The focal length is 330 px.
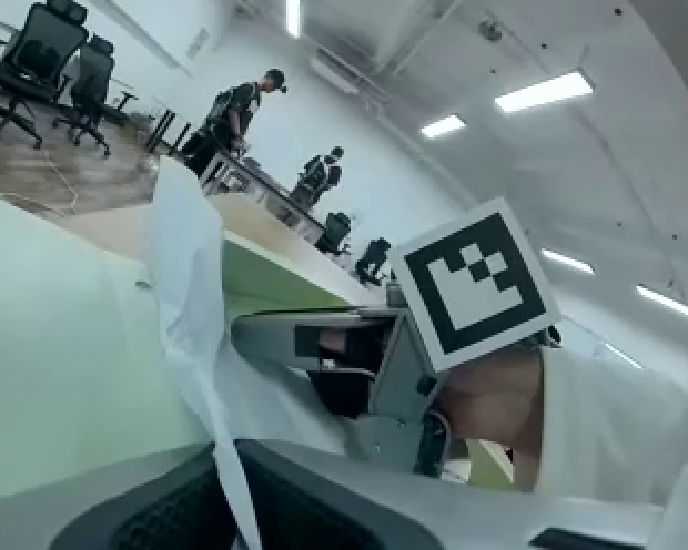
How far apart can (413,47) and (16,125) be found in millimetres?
4677

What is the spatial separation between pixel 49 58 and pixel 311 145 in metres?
4.407

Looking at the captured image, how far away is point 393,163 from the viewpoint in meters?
5.982

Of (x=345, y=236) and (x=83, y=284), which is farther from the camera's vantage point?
(x=345, y=236)

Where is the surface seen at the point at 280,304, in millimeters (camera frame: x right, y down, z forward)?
(-61, 30, 329)

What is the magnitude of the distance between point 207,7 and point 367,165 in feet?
11.958

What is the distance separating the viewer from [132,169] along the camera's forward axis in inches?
113.83

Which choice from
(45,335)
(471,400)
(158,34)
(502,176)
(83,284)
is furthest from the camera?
(502,176)

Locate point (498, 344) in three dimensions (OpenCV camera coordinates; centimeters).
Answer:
(7.0, 3.0, 15.4)

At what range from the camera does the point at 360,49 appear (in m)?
5.070

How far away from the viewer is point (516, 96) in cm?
306.1

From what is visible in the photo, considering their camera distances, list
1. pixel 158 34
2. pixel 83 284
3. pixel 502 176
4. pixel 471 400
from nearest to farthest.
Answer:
pixel 83 284 < pixel 471 400 < pixel 158 34 < pixel 502 176

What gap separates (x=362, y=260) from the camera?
6.150 m

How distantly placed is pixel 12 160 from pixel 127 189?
108.4 cm

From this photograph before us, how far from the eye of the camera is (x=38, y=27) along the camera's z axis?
1.399 metres

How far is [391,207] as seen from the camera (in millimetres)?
6116

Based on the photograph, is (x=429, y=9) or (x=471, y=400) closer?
(x=471, y=400)

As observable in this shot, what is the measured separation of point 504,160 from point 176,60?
5.604 meters

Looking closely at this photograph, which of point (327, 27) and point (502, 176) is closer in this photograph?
point (327, 27)

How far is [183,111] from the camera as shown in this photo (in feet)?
16.329

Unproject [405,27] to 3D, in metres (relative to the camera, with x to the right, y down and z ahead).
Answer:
(0.970, -3.103, 3.925)

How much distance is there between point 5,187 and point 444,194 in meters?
6.322

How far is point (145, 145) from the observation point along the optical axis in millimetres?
4046
